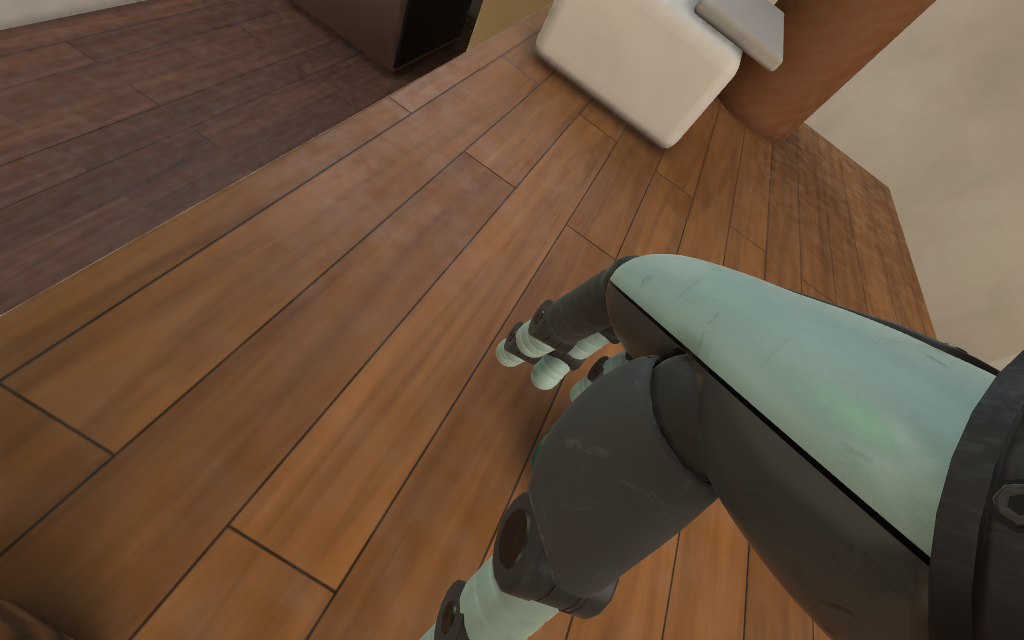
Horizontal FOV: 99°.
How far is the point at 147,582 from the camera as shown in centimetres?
30.8

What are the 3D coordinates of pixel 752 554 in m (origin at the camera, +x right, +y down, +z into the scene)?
(0.293, 0.286, 0.535)

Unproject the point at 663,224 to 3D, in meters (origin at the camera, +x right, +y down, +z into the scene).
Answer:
(0.288, -0.182, 0.835)

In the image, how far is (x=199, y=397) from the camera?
37.8 centimetres

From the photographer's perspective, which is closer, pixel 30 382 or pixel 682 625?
pixel 30 382

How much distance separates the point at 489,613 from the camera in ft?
0.321

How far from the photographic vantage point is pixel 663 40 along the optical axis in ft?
2.742

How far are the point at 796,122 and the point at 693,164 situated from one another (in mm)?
542

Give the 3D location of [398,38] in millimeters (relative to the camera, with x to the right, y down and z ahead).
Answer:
(-549, -1361, 2121)

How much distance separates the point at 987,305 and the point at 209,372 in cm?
419.3

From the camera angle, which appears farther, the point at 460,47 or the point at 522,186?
the point at 460,47

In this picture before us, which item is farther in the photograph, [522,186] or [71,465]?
[522,186]

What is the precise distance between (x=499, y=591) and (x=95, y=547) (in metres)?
0.370

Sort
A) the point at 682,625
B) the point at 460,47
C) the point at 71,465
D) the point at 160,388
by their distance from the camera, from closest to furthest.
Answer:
the point at 71,465
the point at 160,388
the point at 682,625
the point at 460,47

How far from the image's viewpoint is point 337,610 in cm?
34.4

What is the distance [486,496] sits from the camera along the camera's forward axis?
437 millimetres

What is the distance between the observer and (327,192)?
54.4 cm

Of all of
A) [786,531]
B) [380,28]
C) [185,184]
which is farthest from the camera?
[380,28]

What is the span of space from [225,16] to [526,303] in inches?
92.69

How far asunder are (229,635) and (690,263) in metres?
0.399

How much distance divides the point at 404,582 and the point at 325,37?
2612mm

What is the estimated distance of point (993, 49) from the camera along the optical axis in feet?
6.950

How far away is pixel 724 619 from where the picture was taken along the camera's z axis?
47.6 cm
